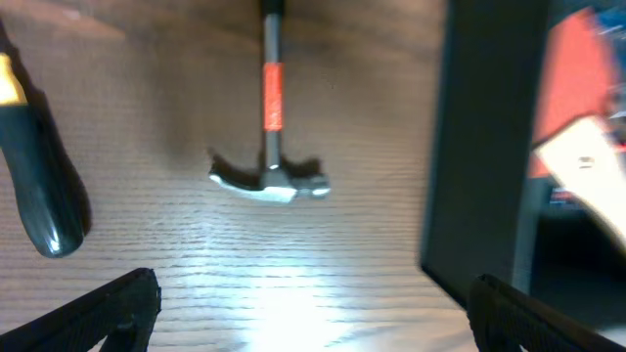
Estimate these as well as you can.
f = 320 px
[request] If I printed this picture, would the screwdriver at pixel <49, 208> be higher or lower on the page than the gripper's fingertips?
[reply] The screwdriver at pixel <49, 208> is higher in the picture.
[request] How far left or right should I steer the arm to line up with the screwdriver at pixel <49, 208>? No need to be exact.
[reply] Looks like 13 cm to the left.
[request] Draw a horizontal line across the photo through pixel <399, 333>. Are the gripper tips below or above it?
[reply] The gripper tips appear above pixel <399, 333> in the photo.
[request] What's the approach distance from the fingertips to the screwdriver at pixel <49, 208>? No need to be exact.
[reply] About 6 cm, forward only.
